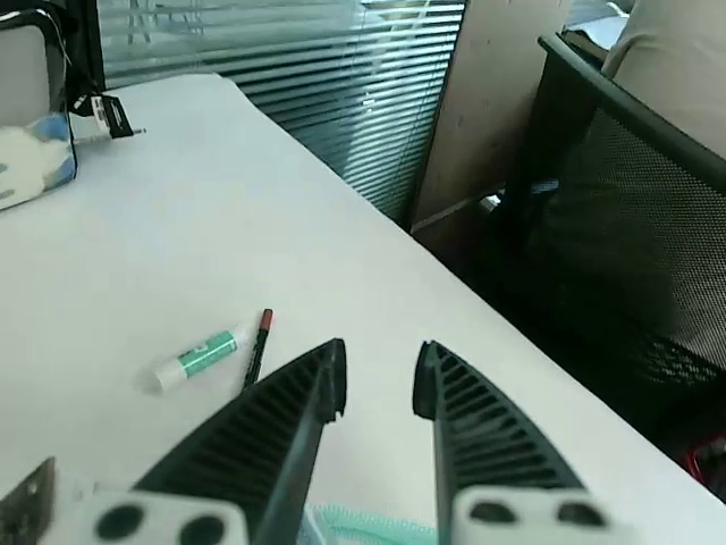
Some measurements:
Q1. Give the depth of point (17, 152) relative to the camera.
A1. 43.0 centimetres or so.

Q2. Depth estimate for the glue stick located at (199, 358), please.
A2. Its depth is about 39.6 centimetres.

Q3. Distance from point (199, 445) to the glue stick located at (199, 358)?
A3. The distance is about 32.3 centimetres.

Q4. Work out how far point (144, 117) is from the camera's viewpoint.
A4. Approximately 58.1 centimetres.

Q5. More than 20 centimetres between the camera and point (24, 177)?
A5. yes

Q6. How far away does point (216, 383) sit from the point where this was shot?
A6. It's 40.0 centimetres away.

